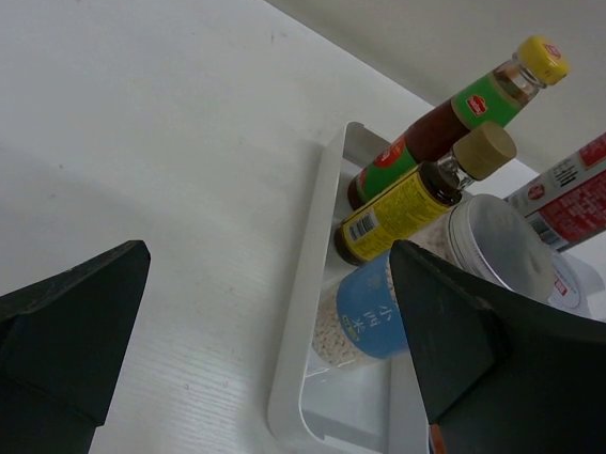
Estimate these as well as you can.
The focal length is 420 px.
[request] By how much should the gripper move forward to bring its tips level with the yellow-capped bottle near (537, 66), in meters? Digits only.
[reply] 0.143
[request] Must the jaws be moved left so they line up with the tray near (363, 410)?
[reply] Nope
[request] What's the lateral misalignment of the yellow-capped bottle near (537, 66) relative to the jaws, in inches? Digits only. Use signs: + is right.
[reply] 6.4
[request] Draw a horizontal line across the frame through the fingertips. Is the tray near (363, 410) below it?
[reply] Yep
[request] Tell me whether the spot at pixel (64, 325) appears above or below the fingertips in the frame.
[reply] Below
